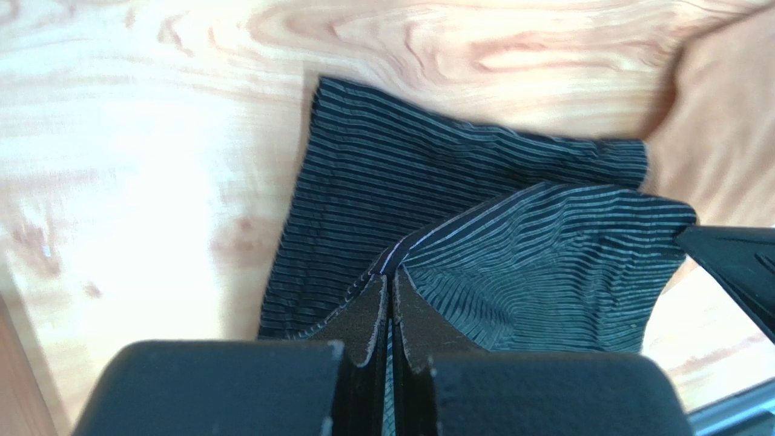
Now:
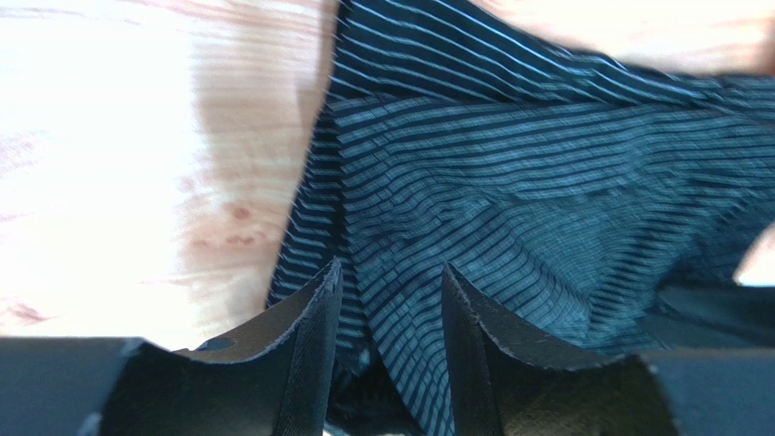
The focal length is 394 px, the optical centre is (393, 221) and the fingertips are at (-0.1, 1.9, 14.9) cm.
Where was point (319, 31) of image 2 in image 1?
[301, 106]
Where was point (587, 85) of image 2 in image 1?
[492, 147]
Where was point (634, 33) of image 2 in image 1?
[526, 105]
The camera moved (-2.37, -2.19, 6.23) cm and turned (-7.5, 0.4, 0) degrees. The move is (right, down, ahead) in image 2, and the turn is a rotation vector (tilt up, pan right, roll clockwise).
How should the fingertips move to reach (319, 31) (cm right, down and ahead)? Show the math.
In image 1: (301, 106)
Lens distortion: small
With the camera's turn undone = (301, 106) rotated by (7.5, -0.4, 0) degrees = (294, 47)
Disparity in x = 294 - 319 = -25 px
Pixels from centre = 294 - 393 = -99 px
Depth = (focal length * move right - pixels from centre * move ahead) / disparity = (394 * (-2.37) - (-99) * 6.23) / (-25) = (-933.78 - (-616.77)) / (-25) = -317.01 / (-25) = 12.7 cm
Right of the camera = (x - centre x) * depth / focal length = (319 - 393) * 12.7 / 394 = -2.4 cm
Down from the camera = (y - centre y) * depth / focal length = (31 - 221) * 12.7 / 394 = -6.1 cm
From the fingertips = (right, down, depth) - fingertips = (-2.4, -6.1, 12.7) - (-0.1, 1.9, 14.9) = (-2.3, -8.0, -2.2) cm
Between the fingers? no
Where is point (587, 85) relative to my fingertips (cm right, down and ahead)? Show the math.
In image 1: (492, 147)
Lens distortion: small
With the camera's turn undone = (492, 147) rotated by (7.5, -0.4, 0) degrees = (492, 92)
Disparity in x = 492 - 587 = -95 px
Pixels from centre = 492 - 393 = 99 px
Depth = (focal length * move right - pixels from centre * move ahead) / disparity = (394 * (-2.37) - 99 * 6.23) / (-95) = (-933.78 - 616.77) / (-95) = -1550.55 / (-95) = 16.3 cm
Right of the camera = (x - centre x) * depth / focal length = (587 - 393) * 16.3 / 394 = 8.0 cm
Down from the camera = (y - centre y) * depth / focal length = (85 - 221) * 16.3 / 394 = -5.6 cm
From the fingertips = (right, down, depth) - fingertips = (8.0, -5.6, 16.3) - (-0.1, 1.9, 14.9) = (8.1, -7.5, 1.4) cm
Between the fingers? no
